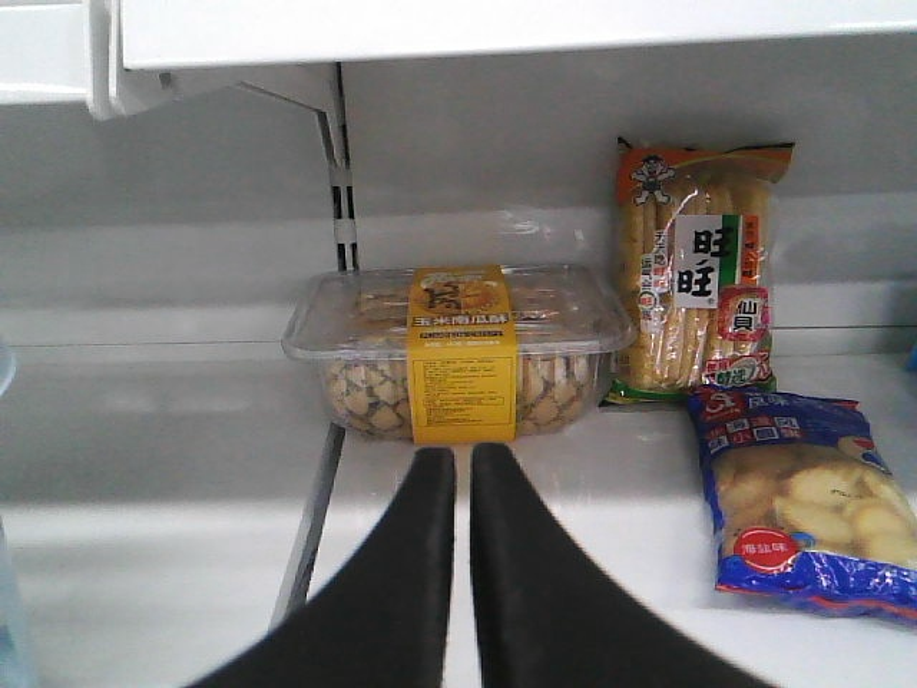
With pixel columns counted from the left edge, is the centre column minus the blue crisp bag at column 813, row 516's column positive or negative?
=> Negative.
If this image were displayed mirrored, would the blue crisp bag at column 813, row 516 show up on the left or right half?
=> Left.
